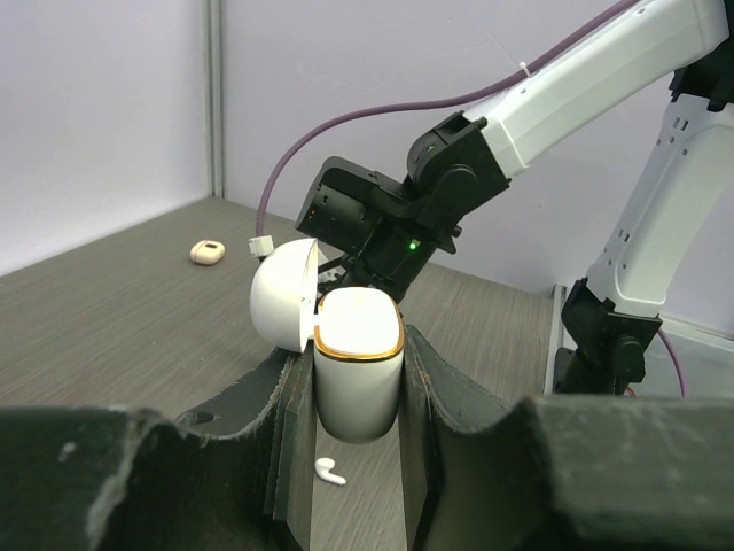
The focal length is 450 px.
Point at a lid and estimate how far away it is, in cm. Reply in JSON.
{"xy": [287, 278], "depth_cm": 10.2}
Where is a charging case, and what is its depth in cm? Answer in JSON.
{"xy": [358, 332], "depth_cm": 11.0}
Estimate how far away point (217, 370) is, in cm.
49.7
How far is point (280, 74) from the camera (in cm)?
83.4
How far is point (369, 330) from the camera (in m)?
0.111
